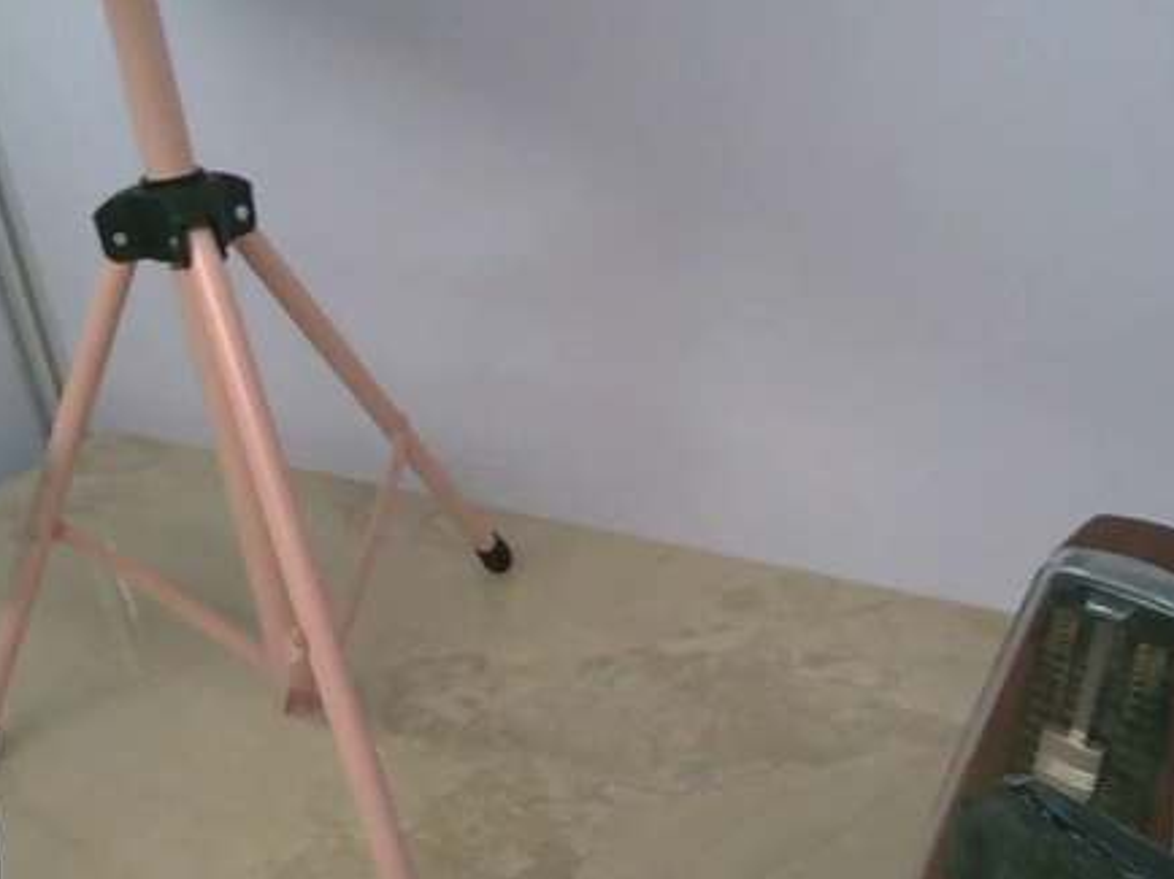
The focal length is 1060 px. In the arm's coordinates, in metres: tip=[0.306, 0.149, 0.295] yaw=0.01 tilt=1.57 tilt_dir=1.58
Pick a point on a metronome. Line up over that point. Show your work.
Metronome: at (1121, 693)
Where the gripper would land: below the picture
Error right in the picture ≈ 0.151 m
Error up in the picture ≈ 0.143 m
Picture right, in the arm's axes = (cos(yaw), sin(yaw)) = (cos(0.01), sin(0.01)) = (1.000, 0.010)
Picture up, in the arm's axes = (-sin(yaw), cos(yaw)) = (-0.010, 1.000)
Move = error right × picture right + error up × picture up = 0.151 × (1.000, 0.010) + 0.143 × (-0.010, 1.000) = (0.150, 0.145) m
New position = tip + move = (0.306, 0.149) + (0.150, 0.145) = (0.456, 0.294) m
Distance to move = √(0.150² + 0.145²) = 0.209 m
Lined up before moving (within 0.02 m)? 0.209 ≥ 0.02, so no
